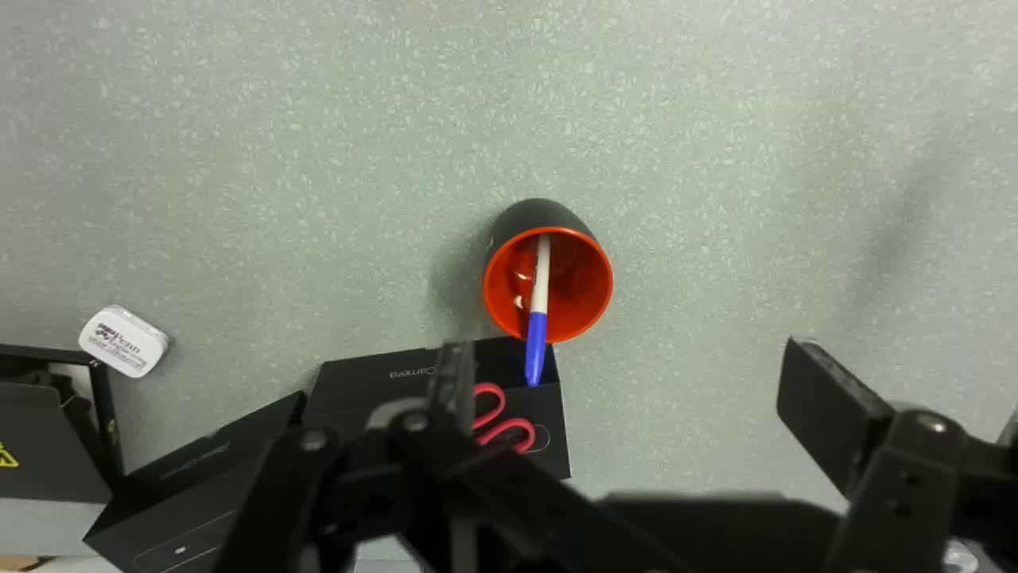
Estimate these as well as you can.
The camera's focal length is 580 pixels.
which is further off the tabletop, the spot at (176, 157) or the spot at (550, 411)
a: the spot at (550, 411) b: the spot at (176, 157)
a

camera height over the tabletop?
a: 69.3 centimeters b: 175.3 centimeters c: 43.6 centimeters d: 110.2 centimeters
c

